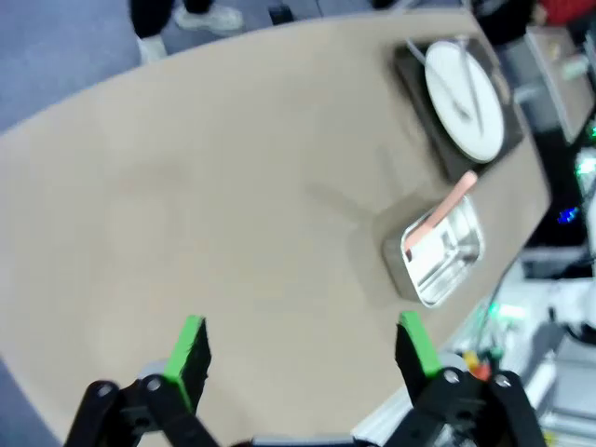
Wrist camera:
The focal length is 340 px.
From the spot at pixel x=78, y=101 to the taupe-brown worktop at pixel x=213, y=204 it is 218 mm.
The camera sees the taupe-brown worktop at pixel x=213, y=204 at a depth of 397 mm.
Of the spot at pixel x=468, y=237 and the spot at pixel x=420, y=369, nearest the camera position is the spot at pixel x=420, y=369.
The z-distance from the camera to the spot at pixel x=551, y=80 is 1232 mm.
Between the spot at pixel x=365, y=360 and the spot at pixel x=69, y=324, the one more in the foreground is the spot at pixel x=69, y=324.
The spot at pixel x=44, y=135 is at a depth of 309 mm.
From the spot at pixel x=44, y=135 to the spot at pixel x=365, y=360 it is 529 mm.
